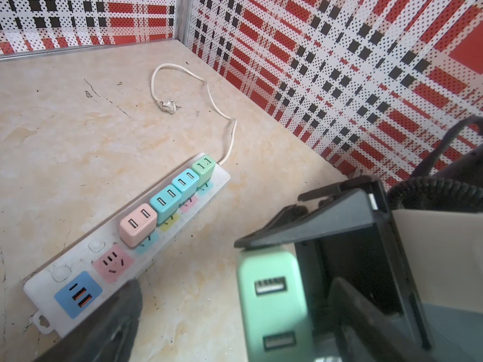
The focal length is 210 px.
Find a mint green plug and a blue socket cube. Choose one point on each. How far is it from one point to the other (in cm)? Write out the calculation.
Mint green plug: at (278, 328), depth ≈ 9.1 cm
Blue socket cube: at (164, 202), depth ≈ 28.7 cm
Gap in the image plane ≈ 11.4 cm
Depth gap = 28.7 - 9.1 = 19.6 cm
Distance = sqrt(gap in the image plane^2 + depth gap^2) = sqrt(11.4^2 + 19.6^2) = 22.7 cm
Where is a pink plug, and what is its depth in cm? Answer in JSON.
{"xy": [137, 225], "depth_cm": 25.8}
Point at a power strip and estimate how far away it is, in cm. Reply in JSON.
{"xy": [70, 287], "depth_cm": 23.9}
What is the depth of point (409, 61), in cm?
47.2
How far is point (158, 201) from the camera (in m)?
0.283
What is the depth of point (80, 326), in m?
0.068
